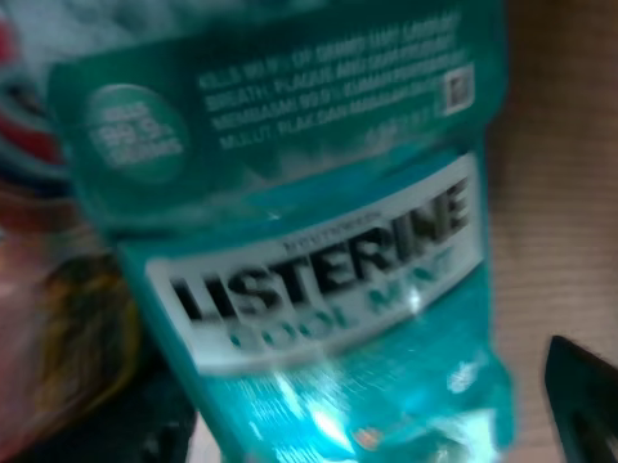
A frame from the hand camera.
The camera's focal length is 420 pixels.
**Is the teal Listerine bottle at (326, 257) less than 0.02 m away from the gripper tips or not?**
Nope.

